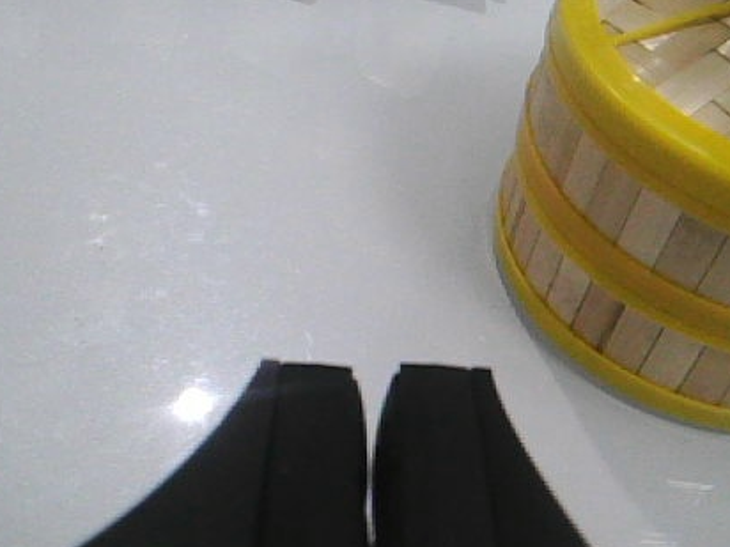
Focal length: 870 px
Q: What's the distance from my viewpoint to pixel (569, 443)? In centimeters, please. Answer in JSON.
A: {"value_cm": 38.7}
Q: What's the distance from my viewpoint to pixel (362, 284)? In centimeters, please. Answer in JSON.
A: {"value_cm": 43.3}
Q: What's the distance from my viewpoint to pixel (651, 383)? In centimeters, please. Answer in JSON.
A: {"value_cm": 39.4}
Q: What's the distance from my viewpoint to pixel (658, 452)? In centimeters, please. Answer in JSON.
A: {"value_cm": 38.9}
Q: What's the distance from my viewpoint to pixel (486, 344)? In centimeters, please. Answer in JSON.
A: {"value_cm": 41.7}
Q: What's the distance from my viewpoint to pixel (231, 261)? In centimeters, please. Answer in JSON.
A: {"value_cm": 43.4}
